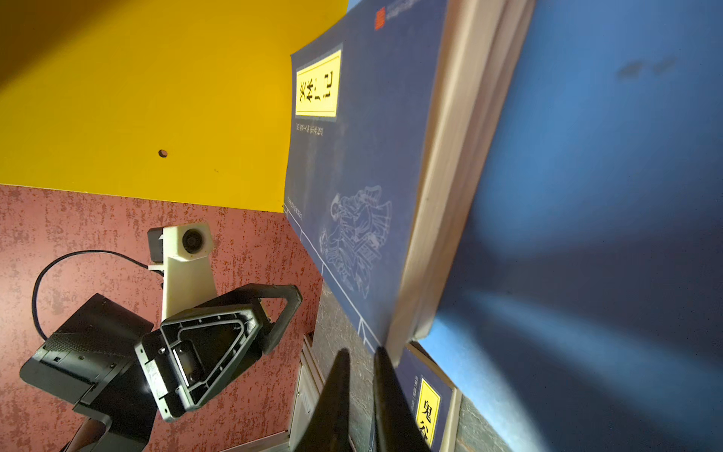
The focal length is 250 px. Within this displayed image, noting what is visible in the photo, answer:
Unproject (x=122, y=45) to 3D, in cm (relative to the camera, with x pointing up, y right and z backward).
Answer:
(11.1, -15.9, -17.1)

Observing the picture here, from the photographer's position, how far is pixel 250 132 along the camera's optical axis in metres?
0.221

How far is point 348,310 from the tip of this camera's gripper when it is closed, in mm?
30

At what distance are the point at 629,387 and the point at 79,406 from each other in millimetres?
366

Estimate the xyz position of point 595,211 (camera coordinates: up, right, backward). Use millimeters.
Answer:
(2, 65, -69)

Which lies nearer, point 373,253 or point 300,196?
point 373,253

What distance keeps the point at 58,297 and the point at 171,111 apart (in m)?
0.473

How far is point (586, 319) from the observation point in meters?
0.069

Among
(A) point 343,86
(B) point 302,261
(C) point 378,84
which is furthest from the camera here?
(B) point 302,261

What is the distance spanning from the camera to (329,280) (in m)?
0.146

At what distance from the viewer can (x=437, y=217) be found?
89mm

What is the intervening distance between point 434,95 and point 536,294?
0.218 feet

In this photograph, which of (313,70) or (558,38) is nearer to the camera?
(558,38)

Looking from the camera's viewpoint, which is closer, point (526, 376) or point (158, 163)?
point (526, 376)

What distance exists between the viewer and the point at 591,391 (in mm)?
67

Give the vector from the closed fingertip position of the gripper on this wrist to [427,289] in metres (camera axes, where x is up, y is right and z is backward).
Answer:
(0.024, 0.030, -0.008)

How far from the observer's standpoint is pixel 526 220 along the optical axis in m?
0.084

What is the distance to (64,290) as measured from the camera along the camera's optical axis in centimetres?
42.6

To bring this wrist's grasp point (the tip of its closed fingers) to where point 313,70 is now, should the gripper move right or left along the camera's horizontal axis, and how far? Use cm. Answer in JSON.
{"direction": "left", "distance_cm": 2.8}

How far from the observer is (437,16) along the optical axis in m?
0.072

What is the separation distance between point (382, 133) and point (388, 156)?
0.034 ft

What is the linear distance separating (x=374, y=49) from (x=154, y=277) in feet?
1.871

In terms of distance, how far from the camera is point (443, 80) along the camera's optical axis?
73 millimetres

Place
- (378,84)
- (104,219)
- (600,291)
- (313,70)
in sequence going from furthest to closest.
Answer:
(104,219) > (313,70) > (378,84) > (600,291)

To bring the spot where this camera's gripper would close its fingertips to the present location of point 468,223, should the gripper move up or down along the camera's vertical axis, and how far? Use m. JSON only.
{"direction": "up", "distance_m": 0.049}

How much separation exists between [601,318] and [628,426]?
0.023 meters

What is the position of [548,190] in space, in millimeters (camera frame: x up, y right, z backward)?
(9, 59, -78)
